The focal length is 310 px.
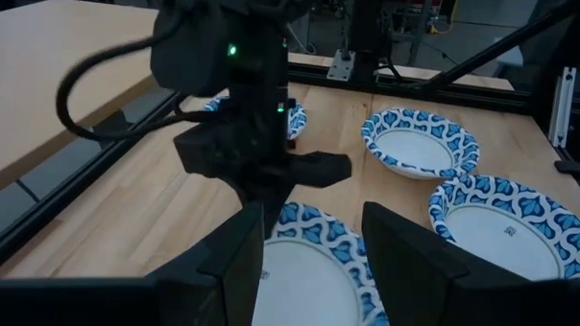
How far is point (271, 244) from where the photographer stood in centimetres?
38.4

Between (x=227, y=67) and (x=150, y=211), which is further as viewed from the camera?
(x=150, y=211)

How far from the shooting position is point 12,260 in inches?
14.29

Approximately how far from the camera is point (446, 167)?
0.50 meters

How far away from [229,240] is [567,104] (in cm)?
73.4

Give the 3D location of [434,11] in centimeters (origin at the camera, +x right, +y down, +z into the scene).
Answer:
(165.4, -174.1, 352.1)

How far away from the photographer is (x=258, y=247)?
0.09 metres

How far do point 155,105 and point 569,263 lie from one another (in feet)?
2.27

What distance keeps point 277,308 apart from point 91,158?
1.221 ft

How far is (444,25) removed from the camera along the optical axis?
11.920 ft

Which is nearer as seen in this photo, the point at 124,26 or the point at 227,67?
the point at 227,67

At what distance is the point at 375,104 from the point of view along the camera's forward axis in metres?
0.67

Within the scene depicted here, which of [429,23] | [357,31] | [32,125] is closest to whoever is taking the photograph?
[32,125]

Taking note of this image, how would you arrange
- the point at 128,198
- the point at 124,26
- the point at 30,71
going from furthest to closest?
1. the point at 124,26
2. the point at 30,71
3. the point at 128,198

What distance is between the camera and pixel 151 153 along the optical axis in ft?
1.72

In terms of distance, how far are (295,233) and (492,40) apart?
4036 mm

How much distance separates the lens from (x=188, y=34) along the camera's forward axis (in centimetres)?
20.4

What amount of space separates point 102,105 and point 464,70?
2.324ft

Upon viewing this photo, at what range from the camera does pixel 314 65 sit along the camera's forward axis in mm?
778

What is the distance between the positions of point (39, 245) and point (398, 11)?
3622 millimetres

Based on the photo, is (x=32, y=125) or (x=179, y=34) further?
(x=32, y=125)

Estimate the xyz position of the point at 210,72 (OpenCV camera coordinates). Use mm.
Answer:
(-51, -59, 201)

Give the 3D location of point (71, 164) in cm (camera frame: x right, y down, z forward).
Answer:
(-34.5, 0.2, 48.8)
